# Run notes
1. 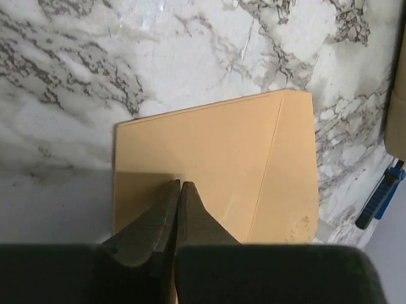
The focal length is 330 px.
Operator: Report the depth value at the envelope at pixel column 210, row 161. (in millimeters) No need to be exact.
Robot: about 163 mm
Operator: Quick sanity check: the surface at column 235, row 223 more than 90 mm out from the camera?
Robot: yes
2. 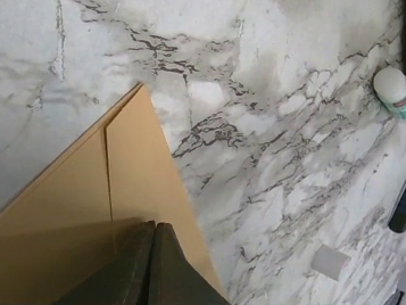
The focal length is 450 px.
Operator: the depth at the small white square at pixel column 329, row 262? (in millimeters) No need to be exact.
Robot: about 316 mm
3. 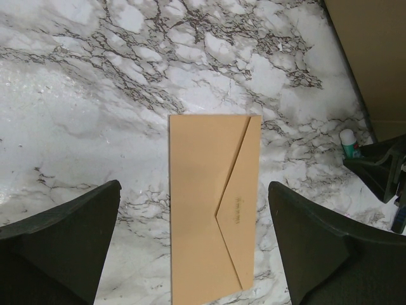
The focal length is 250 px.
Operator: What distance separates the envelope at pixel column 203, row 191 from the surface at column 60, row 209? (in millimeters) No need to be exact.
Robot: about 181 mm
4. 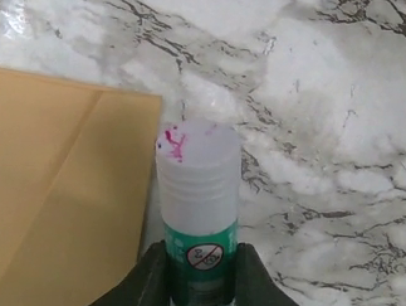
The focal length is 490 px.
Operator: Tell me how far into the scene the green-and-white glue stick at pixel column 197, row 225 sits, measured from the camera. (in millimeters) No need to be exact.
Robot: about 117 mm
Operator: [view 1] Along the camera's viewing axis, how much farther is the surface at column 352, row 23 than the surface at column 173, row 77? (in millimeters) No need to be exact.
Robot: about 91 mm
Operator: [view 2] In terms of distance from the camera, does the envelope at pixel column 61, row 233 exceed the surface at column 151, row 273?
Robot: yes
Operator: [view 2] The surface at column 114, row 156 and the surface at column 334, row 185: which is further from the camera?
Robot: the surface at column 334, row 185
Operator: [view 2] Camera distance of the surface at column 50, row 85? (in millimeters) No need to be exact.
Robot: about 104 mm
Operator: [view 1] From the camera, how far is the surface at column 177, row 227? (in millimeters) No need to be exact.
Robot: about 102 mm
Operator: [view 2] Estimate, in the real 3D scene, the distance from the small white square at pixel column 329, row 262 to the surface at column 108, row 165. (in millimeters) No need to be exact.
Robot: about 234 mm
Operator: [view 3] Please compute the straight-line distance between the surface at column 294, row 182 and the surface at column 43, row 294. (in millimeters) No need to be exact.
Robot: about 312 mm
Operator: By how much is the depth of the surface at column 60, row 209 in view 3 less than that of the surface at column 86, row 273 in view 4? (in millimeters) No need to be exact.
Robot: 55 mm
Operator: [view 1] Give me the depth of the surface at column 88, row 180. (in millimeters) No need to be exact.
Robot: about 117 mm
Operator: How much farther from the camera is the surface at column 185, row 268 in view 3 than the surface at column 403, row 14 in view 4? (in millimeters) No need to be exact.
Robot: 99 mm
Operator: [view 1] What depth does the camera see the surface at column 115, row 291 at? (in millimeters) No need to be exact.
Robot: about 45 mm
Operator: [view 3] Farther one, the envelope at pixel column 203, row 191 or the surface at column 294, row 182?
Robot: the surface at column 294, row 182
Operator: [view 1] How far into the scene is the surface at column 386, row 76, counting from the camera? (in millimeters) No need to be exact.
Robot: about 322 mm
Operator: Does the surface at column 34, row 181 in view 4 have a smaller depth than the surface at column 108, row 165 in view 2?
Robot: no
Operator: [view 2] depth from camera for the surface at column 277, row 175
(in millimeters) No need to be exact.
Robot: about 222 mm
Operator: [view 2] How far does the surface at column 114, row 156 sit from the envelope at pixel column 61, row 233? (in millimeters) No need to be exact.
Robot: about 26 mm
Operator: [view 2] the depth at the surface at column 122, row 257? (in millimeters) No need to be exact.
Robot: about 107 mm
